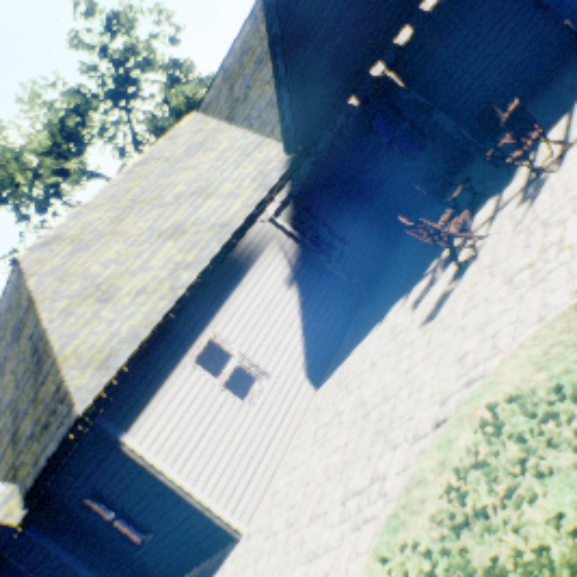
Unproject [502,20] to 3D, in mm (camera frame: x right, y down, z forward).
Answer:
(4733, -5998, 14981)

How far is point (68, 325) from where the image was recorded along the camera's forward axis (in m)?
14.5

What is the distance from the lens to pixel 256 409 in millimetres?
13791

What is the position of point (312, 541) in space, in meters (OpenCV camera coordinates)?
(0.29, 3.18, 9.17)

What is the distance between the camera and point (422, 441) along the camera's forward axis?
26.7 feet

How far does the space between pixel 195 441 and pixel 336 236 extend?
722 cm

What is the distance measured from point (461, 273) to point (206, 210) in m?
8.01

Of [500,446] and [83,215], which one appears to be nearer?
[500,446]

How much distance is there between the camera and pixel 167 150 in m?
22.9

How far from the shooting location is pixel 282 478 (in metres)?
12.6

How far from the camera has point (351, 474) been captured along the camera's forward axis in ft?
31.3

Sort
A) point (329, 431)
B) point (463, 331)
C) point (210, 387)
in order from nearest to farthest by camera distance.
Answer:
point (463, 331) < point (329, 431) < point (210, 387)

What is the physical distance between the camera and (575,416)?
5.77 metres

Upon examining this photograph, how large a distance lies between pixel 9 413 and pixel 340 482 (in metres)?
10.5

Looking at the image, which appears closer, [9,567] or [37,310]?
[37,310]

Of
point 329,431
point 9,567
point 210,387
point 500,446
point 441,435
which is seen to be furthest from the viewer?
point 9,567

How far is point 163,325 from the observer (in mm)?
13209

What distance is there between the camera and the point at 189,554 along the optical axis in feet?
44.6

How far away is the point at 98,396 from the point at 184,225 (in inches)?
238

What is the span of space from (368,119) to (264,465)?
9.25m

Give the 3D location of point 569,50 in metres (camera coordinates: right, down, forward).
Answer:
(6.13, -5.25, 14.85)

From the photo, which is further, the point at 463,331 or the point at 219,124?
the point at 219,124

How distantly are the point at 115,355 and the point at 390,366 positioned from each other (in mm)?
5086
